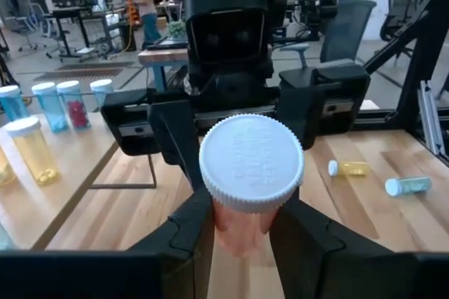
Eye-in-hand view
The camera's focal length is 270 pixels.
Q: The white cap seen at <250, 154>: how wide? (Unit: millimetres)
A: About 26 millimetres
